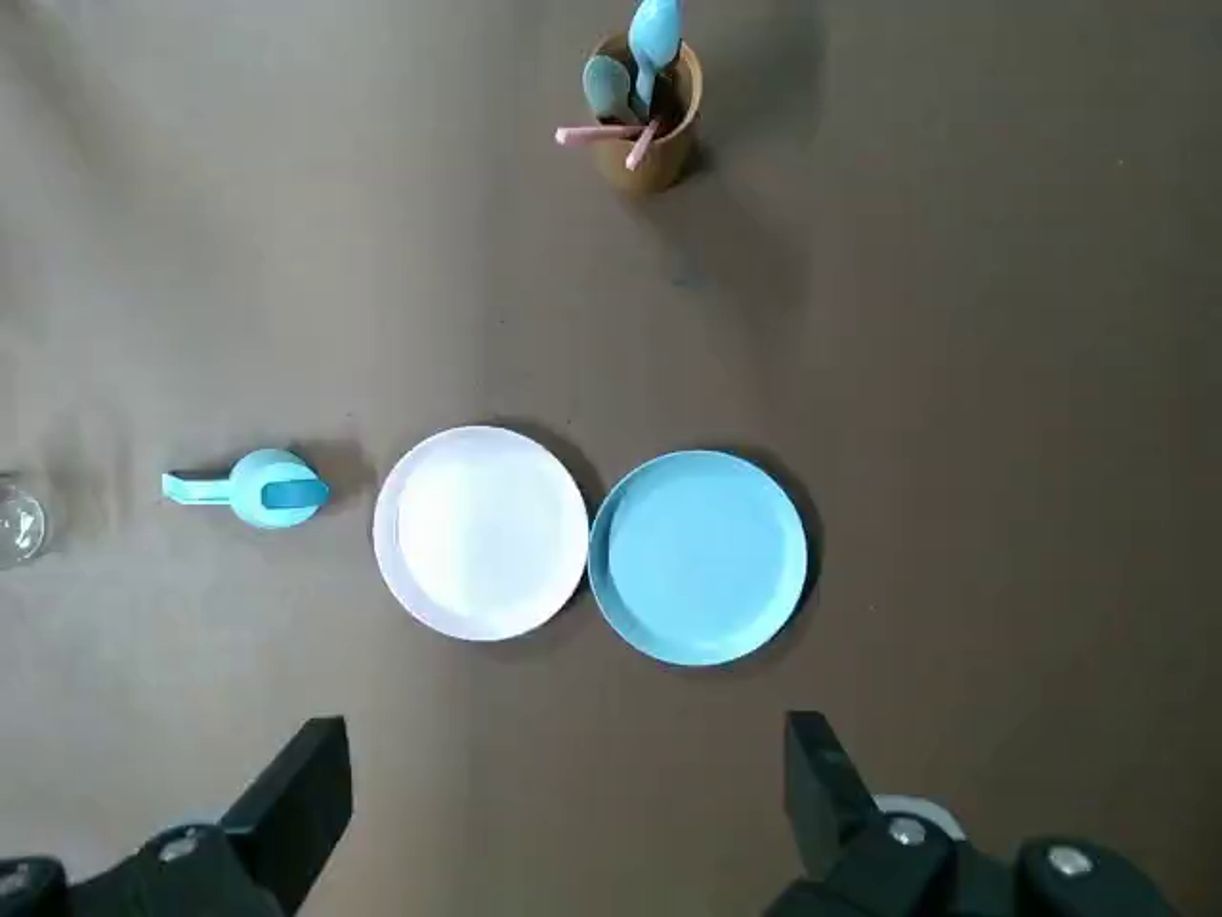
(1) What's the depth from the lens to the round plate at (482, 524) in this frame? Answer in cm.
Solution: 64.0
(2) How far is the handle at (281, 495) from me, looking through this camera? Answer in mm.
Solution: 584
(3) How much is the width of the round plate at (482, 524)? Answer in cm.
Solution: 18.3
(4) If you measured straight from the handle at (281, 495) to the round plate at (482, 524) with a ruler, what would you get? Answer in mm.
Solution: 162
